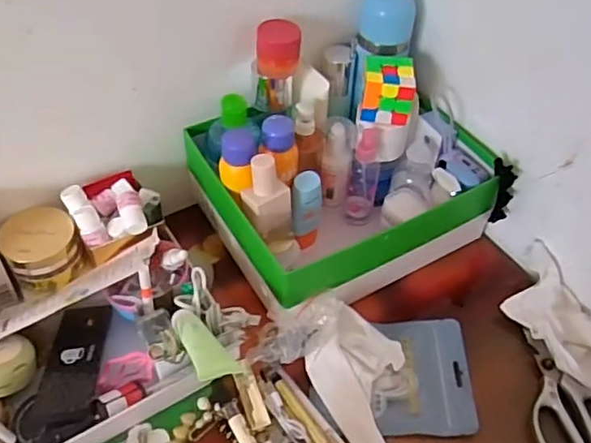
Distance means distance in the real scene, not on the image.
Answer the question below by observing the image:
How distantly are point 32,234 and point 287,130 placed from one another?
0.281 meters

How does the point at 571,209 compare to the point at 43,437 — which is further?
the point at 571,209

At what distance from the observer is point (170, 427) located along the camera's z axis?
0.565m

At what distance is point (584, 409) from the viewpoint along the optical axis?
1.859 ft

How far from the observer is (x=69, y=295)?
584 millimetres

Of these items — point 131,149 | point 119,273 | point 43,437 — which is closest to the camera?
point 43,437

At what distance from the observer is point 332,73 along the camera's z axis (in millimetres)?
692

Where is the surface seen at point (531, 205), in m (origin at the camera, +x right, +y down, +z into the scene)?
(0.265, -0.018, 0.648)

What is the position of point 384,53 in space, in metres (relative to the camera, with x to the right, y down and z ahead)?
(0.104, -0.196, 0.677)

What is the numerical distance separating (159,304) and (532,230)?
1.378 ft

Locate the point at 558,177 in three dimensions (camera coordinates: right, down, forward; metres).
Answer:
(0.274, -0.046, 0.600)

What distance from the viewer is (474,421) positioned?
1.858 ft

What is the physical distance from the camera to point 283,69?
60.6 centimetres

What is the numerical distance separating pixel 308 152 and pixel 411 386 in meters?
0.284

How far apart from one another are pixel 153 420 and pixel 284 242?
21.9cm

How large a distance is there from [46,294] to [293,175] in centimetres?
29.0

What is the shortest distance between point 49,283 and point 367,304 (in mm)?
341

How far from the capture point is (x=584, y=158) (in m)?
0.566

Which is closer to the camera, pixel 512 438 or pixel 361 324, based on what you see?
pixel 512 438

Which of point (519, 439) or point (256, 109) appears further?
point (256, 109)

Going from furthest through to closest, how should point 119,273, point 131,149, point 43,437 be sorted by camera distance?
1. point 131,149
2. point 119,273
3. point 43,437

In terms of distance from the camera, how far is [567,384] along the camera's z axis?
585 mm

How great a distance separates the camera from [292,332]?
0.561m
